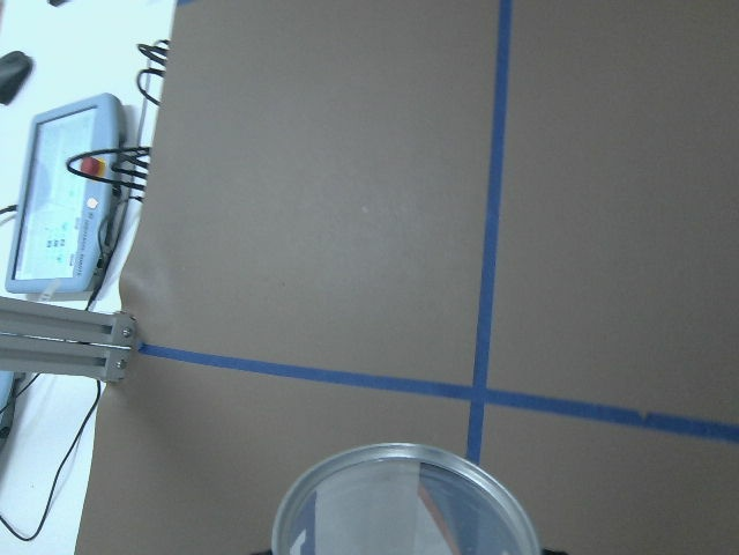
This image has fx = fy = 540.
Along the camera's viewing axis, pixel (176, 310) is 55.1 centimetres out.
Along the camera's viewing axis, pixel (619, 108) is 38.3 centimetres out.
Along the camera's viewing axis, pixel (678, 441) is 31.9 centimetres out.
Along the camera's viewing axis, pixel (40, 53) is 104.9 centimetres out.
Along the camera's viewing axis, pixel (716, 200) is 34.0 centimetres out.
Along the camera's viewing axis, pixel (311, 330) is 46.6 centimetres out.
